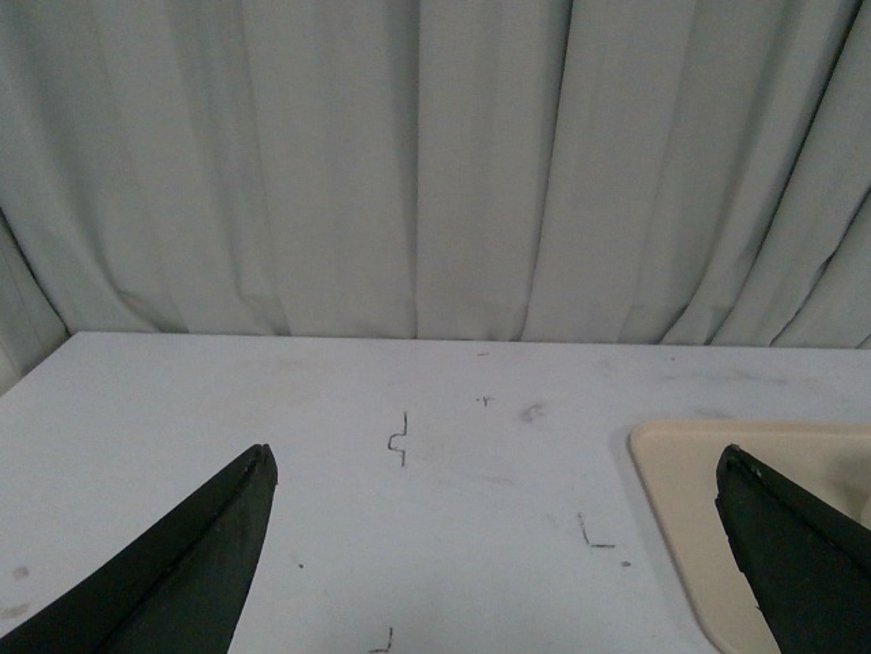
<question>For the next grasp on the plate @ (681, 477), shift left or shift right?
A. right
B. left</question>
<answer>A. right</answer>
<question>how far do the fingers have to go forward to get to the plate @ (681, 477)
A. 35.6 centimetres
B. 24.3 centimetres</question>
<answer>B. 24.3 centimetres</answer>
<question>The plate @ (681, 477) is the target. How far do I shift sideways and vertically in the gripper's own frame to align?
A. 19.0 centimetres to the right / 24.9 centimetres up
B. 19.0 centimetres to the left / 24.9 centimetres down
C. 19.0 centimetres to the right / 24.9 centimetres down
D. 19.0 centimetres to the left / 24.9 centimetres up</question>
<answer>C. 19.0 centimetres to the right / 24.9 centimetres down</answer>
